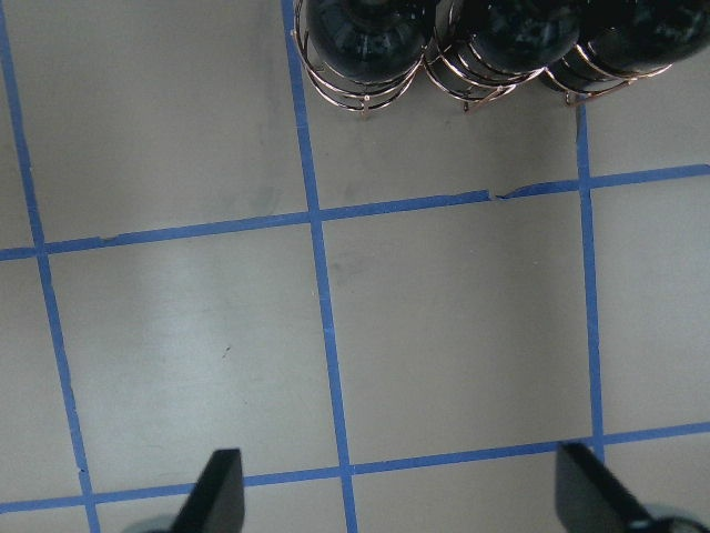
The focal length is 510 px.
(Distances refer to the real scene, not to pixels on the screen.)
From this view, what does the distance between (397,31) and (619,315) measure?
338 millimetres

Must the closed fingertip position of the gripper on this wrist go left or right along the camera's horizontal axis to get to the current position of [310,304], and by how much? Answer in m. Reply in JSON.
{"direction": "left", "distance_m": 0.057}

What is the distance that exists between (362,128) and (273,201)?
0.10 meters

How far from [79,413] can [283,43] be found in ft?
1.25

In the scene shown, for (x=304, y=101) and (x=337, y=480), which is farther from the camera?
(x=337, y=480)

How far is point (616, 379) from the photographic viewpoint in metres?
0.47

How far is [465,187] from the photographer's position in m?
0.45

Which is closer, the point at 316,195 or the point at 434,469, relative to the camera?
the point at 316,195

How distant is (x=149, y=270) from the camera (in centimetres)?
45.5

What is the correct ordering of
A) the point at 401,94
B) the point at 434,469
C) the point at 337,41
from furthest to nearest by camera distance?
the point at 434,469, the point at 401,94, the point at 337,41

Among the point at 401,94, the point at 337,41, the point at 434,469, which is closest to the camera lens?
the point at 337,41

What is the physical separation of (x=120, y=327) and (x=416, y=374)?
271mm

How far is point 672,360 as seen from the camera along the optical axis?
0.47m

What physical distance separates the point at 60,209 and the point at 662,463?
59.9 cm

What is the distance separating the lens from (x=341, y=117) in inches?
17.27

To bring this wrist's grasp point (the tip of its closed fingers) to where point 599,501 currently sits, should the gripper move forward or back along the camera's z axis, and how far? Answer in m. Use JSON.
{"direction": "back", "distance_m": 0.042}

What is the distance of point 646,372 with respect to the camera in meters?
0.47

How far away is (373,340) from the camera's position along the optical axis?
46.5 centimetres

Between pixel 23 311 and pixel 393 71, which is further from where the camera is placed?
pixel 23 311

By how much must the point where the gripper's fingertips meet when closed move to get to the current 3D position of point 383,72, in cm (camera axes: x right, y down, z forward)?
(0.1, -16.6, 12.5)

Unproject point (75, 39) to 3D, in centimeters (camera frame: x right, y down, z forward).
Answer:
(-24.0, -18.8, 42.9)

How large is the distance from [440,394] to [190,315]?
0.24 meters

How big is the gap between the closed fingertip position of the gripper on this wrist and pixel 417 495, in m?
0.36

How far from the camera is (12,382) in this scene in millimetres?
467

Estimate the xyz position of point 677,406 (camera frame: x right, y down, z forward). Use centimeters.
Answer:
(29.4, 13.4, 47.6)

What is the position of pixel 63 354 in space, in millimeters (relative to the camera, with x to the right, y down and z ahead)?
(-270, 83, 464)

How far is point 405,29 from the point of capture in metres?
0.27
